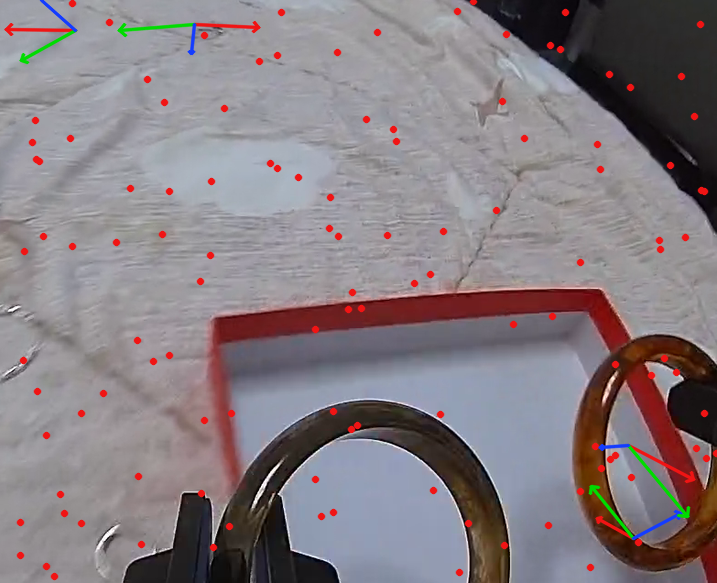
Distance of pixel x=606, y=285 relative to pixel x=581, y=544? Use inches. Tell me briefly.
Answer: About 6.7 in apart.
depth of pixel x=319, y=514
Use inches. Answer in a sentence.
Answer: Pixel x=319, y=514 sits about 8.1 in away.
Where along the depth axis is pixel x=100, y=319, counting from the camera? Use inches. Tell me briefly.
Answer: About 9.1 in from the camera.
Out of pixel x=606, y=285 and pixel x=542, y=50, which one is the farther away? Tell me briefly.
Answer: Pixel x=542, y=50.
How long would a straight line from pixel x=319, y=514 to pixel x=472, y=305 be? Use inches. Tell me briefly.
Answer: Around 4.6 in.
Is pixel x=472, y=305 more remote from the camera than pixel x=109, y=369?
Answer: yes
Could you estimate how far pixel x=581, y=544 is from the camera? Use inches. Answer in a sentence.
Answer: Its depth is about 9.1 in.
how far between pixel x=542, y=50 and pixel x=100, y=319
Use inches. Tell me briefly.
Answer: Looks like 65.8 in.
